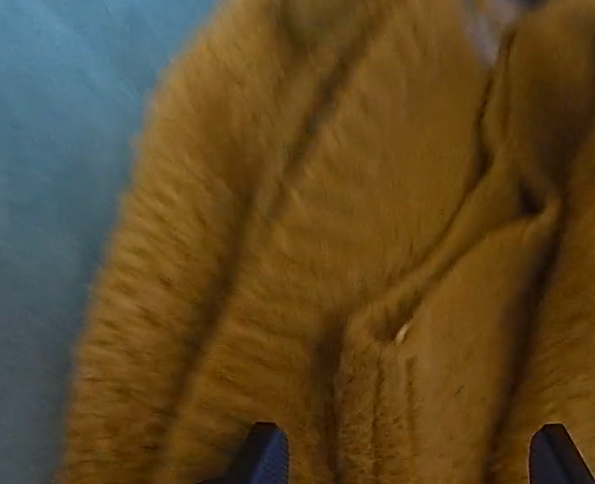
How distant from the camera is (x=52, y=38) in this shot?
119mm

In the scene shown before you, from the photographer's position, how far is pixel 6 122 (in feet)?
0.366

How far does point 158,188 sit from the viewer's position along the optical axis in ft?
0.411

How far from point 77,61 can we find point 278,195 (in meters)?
0.066

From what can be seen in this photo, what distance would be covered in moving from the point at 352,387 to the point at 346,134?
2.62 inches

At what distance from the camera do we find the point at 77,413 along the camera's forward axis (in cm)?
11.0

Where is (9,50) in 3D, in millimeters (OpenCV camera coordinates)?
(-76, -49, 112)

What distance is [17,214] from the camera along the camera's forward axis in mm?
112

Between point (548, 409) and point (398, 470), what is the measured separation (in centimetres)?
4.7

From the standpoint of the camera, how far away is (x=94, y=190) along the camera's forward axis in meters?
0.124

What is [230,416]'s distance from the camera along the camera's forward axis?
119 mm

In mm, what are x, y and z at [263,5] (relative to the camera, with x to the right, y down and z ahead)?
(-13, -69, 142)

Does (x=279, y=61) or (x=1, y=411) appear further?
(x=279, y=61)

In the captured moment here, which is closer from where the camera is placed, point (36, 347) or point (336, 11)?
point (36, 347)

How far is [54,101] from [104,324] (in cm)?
5.7

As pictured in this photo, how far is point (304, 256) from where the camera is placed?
0.132 metres
